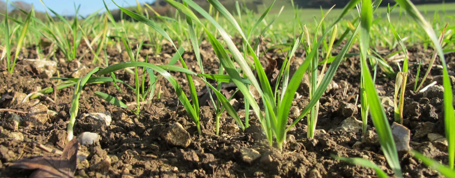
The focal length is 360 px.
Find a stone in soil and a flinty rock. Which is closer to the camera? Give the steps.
Stone in soil: at (43, 67), depth ≈ 57.8 cm
Flinty rock: at (176, 135), depth ≈ 32.7 cm
Comparison: 32.7 < 57.8
Answer: flinty rock
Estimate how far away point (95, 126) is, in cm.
34.9
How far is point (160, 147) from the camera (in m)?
0.329
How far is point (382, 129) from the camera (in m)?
0.228
